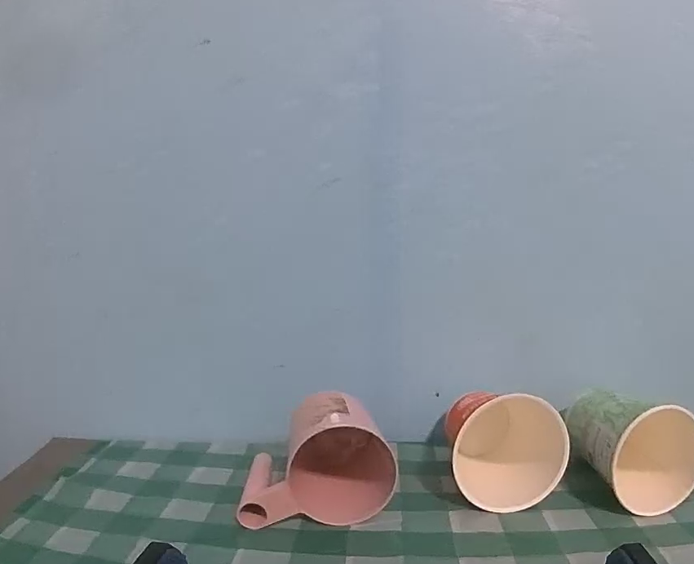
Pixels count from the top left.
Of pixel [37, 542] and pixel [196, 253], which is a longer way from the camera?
Pixel [196, 253]
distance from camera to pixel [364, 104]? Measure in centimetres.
43.1 centimeters
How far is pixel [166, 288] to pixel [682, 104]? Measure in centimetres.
54.7 centimeters
